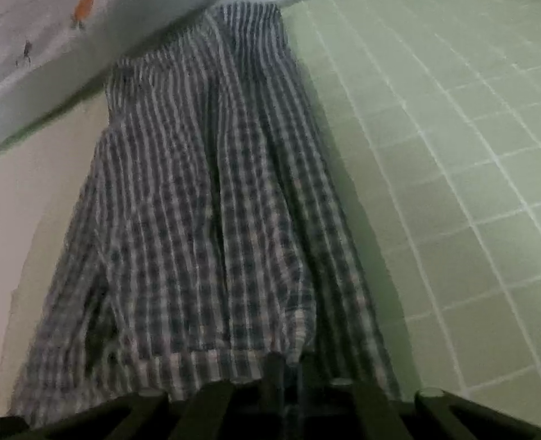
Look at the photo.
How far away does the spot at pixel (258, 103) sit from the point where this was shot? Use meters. That's 0.342 m.
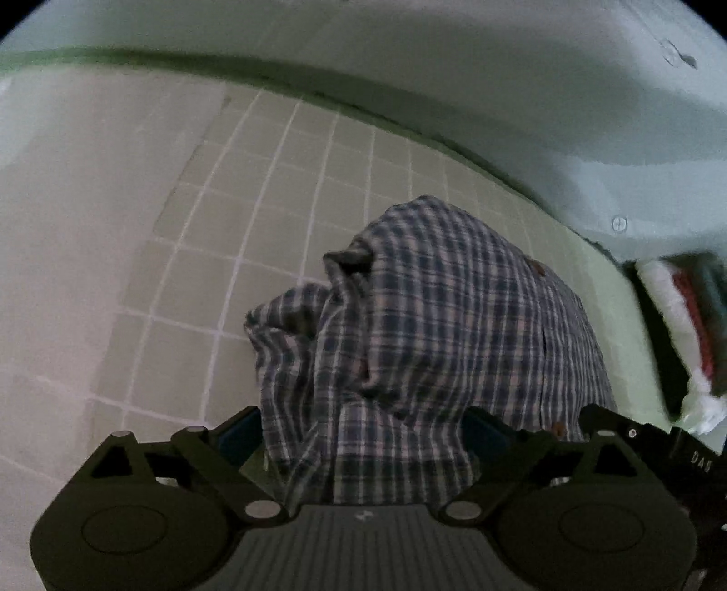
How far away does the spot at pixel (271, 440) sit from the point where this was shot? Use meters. That's 0.121 m.
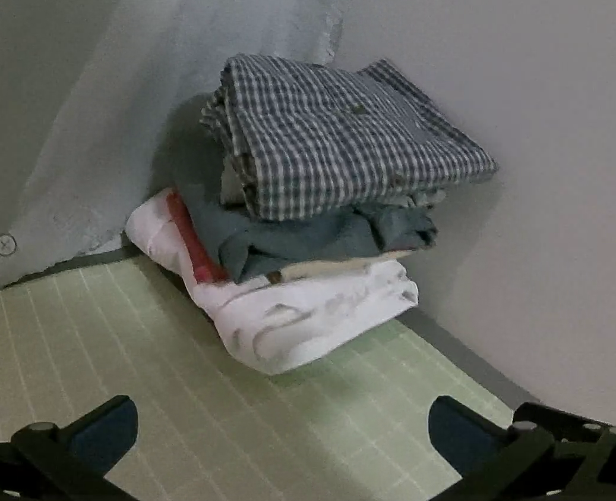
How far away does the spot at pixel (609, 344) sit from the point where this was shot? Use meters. That's 0.389 m.
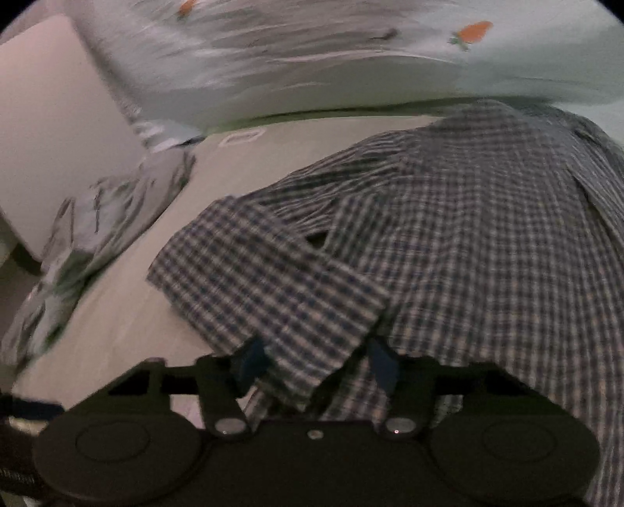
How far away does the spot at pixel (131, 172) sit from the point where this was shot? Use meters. That's 0.510 m.
